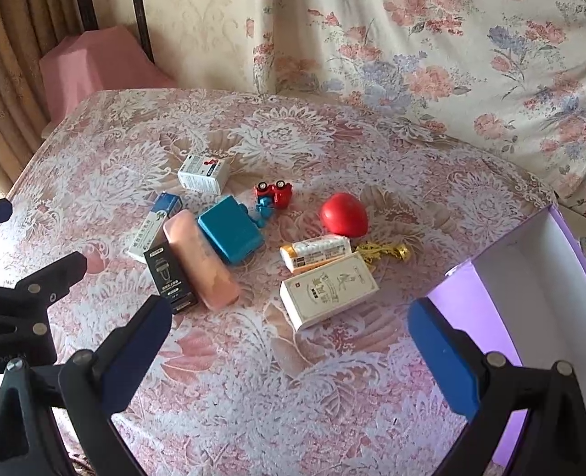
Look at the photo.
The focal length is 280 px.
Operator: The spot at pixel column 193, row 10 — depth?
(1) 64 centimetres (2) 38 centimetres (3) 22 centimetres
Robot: 1
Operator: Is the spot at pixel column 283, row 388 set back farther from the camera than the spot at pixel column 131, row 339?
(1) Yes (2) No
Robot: 1
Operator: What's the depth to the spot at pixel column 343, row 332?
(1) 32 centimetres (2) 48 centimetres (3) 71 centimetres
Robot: 1
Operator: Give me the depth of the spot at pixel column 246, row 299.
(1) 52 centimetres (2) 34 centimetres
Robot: 2
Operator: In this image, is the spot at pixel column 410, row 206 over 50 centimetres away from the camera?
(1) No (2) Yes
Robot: 1
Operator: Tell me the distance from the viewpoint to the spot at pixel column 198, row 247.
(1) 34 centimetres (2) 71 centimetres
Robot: 1
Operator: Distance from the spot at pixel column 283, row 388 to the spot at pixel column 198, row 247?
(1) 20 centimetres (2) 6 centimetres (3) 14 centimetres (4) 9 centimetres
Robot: 1
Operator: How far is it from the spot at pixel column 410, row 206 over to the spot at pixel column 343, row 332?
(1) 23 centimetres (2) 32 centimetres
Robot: 1
